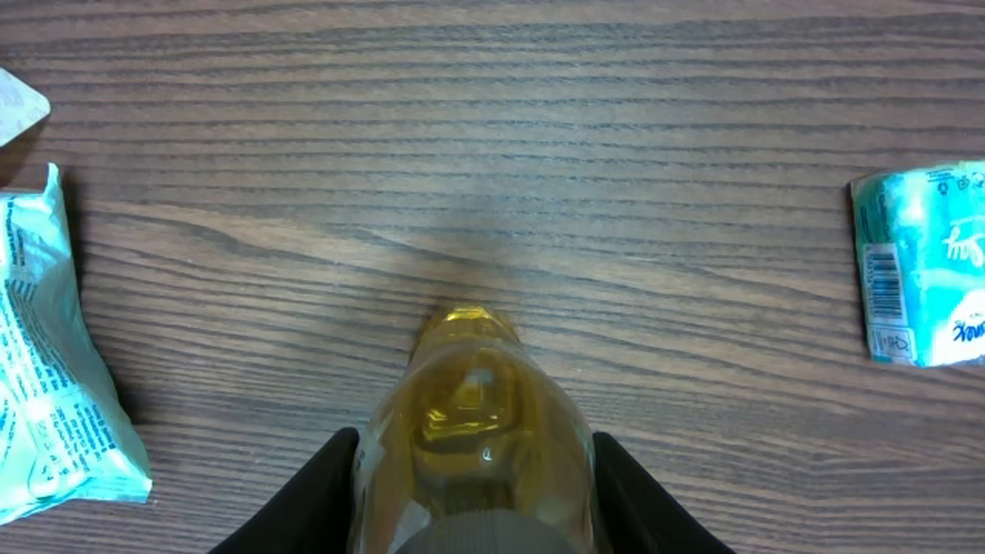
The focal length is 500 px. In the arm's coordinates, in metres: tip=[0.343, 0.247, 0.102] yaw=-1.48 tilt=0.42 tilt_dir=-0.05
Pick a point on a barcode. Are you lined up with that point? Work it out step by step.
Barcode: at (884, 282)
Where the gripper would land: (472, 358)
Error right in the image ~ 0.161 m
Error up in the image ~ 0.033 m
Image right, in the arm's axes = (cos(yaw), sin(yaw)) = (cos(-1.48), sin(-1.48)) = (0.091, -0.996)
Image up, in the arm's axes = (-sin(yaw), cos(yaw)) = (0.996, 0.091)
Move = error right * image right + error up * image up = 0.161 * (0.091, -0.996) + 0.033 * (0.996, 0.091) = (0.048, -0.157) m
Target = tip + move = (0.343, 0.247) + (0.048, -0.157) = (0.391, 0.090) m
Distance to move = sqrt(0.048**2 + (-0.157)**2) = 0.164 m
Lined up (within 0.02 m)? 0.164 >= 0.02, so no
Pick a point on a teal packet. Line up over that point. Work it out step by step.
Teal packet: at (918, 205)
Where the gripper would land: (472, 358)
Error right in the image ~ 0.163 m
Error up in the image ~ 0.061 m
Image right, in the arm's axes = (cos(yaw), sin(yaw)) = (cos(-1.48), sin(-1.48)) = (0.091, -0.996)
Image up, in the arm's axes = (-sin(yaw), cos(yaw)) = (0.996, 0.091)
Move = error right * image right + error up * image up = 0.163 * (0.091, -0.996) + 0.061 * (0.996, 0.091) = (0.076, -0.157) m
Target = tip + move = (0.343, 0.247) + (0.076, -0.157) = (0.419, 0.090) m
Distance to move = sqrt(0.076**2 + (-0.157)**2) = 0.174 m
Lined up before moving (within 0.02 m)? 0.174 >= 0.02, so no
